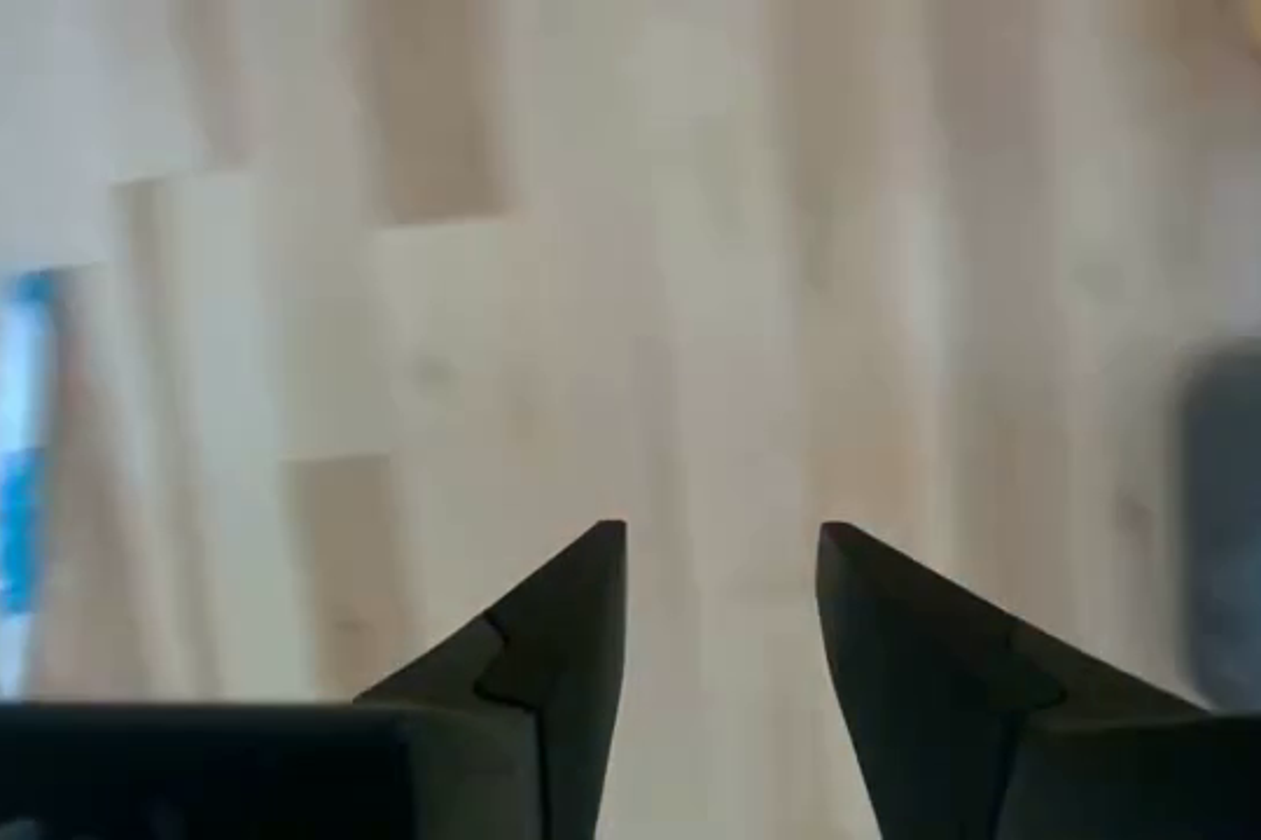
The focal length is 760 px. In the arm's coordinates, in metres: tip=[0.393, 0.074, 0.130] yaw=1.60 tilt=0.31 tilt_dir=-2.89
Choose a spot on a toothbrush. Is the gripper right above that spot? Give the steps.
Toothbrush: at (22, 353)
Where the gripper would land: (714, 454)
Error right in the image ~ -0.235 m
Error up in the image ~ 0.032 m
Image right, in the arm's axes = (cos(yaw), sin(yaw)) = (cos(1.60), sin(1.60)) = (-0.029, 1.000)
Image up, in the arm's axes = (-sin(yaw), cos(yaw)) = (-1.000, -0.029)
Move = error right * image right + error up * image up = -0.235 * (-0.029, 1.000) + 0.032 * (-1.000, -0.029) = (-0.025, -0.236) m
Target = tip + move = (0.393, 0.074) + (-0.025, -0.236) = (0.368, -0.162) m
Distance to move = sqrt((-0.025)**2 + (-0.236)**2) = 0.237 m
Lined up (within 0.02 m)? 0.237 >= 0.02, so no
